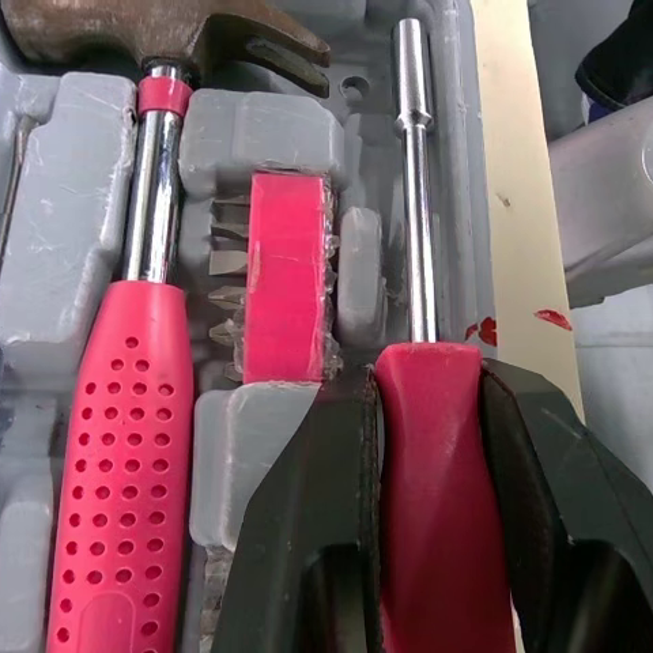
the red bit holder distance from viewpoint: 4 in
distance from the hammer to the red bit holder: 1 in
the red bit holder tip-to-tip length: 2 in
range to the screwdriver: 5 in
